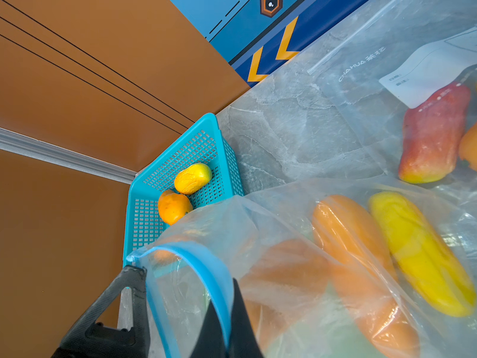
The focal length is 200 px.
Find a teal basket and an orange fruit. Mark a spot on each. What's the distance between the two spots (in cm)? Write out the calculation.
Teal basket: at (201, 146), depth: about 48.0 cm
Orange fruit: at (174, 204), depth: about 48.4 cm
Difference in the image plane: about 14.7 cm
Depth difference = 48.4 - 48.0 = 0.4 cm
Total distance = sqrt(difference in the image plane^2 + depth difference^2) = sqrt(14.7^2 + 0.4^2) = 14.7 cm
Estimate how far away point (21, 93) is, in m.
0.486
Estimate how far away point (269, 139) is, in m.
0.432
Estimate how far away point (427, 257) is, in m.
0.195
